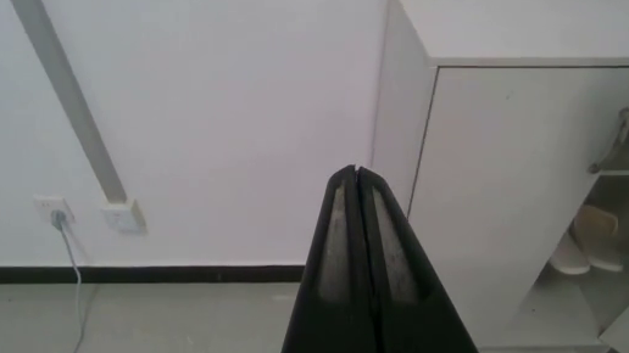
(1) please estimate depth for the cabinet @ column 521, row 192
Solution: About 49.0 cm.
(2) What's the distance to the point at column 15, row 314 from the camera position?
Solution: Looks like 99.2 cm.
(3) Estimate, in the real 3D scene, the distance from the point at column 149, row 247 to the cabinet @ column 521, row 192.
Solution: Estimated: 81.4 cm.
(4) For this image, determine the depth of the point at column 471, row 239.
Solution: Close to 54.1 cm.
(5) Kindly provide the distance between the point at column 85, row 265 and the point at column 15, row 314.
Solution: It's about 20.8 cm.
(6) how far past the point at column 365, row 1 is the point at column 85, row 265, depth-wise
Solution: My estimate is 40.0 cm.
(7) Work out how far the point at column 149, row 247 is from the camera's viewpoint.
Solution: Its depth is about 95.8 cm.
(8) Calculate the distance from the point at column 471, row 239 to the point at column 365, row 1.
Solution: Best guess: 37.7 cm.
